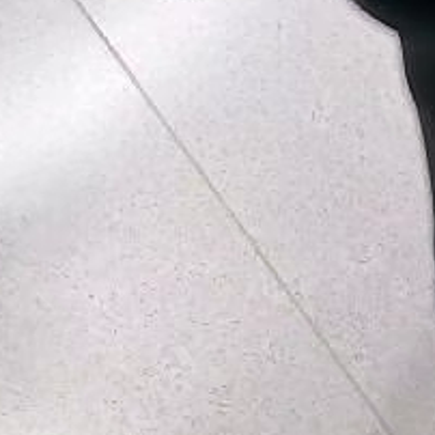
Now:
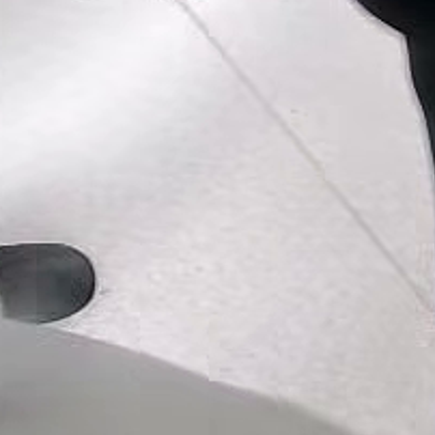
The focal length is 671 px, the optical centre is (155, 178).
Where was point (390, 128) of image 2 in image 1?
[295, 163]
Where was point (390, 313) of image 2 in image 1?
[287, 349]
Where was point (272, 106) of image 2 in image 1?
[178, 135]
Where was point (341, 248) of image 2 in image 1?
[240, 282]
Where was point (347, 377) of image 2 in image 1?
[239, 415]
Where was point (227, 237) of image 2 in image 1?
[123, 266]
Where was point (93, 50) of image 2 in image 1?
out of view
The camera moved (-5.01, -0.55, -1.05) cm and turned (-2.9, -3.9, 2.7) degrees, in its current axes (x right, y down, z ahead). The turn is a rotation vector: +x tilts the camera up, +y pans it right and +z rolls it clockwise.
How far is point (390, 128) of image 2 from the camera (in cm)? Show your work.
Match in image 1: (295, 163)
Lens distortion: small
Corrected for the turn = (295, 163) rotated by (2.9, 3.9, -2.7) degrees = (342, 121)
Disparity in x = 342 - 390 = -48 px
Pixels from centre = 342 - 155 = 187 px
Depth = (focal length * move right - pixels from centre * move ahead) / disparity = (671 * (-5.01) - 187 * (-1.05)) / (-48) = (-3361.71 - (-196.35)) / (-48) = -3165.36 / (-48) = 65.9 cm
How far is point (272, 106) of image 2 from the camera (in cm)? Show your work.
Match in image 1: (178, 135)
Lens distortion: small
Corrected for the turn = (178, 135) rotated by (2.9, 3.9, -2.7) degrees = (221, 98)
Disparity in x = 221 - 272 = -51 px
Pixels from centre = 221 - 155 = 66 px
Depth = (focal length * move right - pixels from centre * move ahead) / disparity = (671 * (-5.01) - 66 * (-1.05)) / (-51) = (-3361.71 - (-69.3)) / (-51) = -3292.41 / (-51) = 64.6 cm
